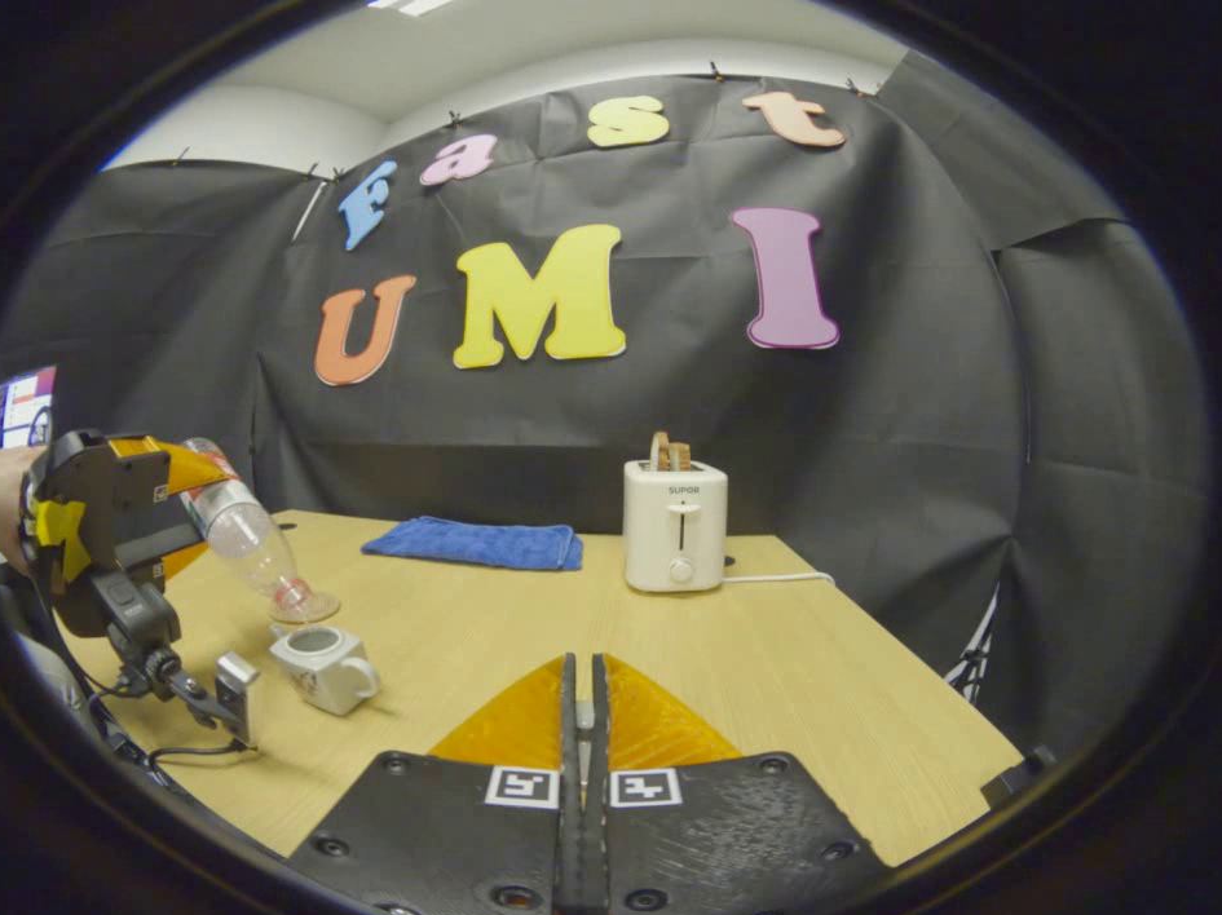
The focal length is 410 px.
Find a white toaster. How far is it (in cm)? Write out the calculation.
Pixel: (670, 499)
Edges: (623, 525), (724, 525)
Apparent span = 724 − 623 = 101 px
Real span ≈ 12.2 cm
Distance = focal length × real span ÷ apparent span = 410 × 12.2 ÷ 101 = 49.5 cm
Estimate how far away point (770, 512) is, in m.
0.682
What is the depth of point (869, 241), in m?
0.474
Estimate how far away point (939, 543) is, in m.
0.499
